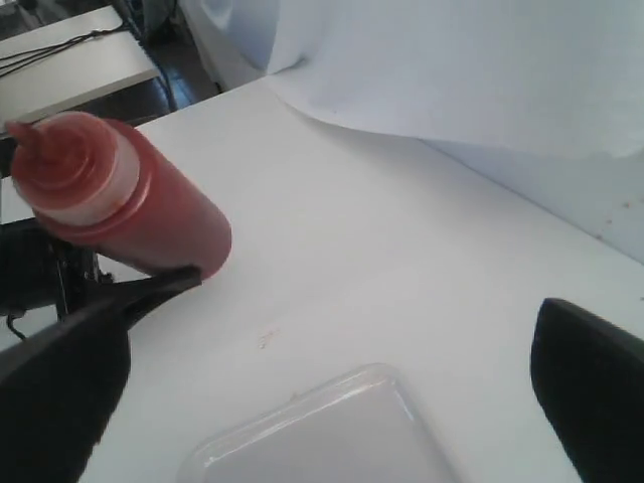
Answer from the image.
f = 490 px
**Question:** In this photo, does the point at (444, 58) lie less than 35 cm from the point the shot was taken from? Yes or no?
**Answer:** no

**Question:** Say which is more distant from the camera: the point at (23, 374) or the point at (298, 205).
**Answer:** the point at (298, 205)

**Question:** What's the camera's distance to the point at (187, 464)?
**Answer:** roughly 39.3 cm

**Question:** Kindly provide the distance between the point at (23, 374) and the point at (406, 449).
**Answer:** roughly 33.0 cm

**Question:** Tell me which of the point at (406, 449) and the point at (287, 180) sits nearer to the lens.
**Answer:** the point at (406, 449)

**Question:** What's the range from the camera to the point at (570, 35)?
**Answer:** roughly 29.9 cm

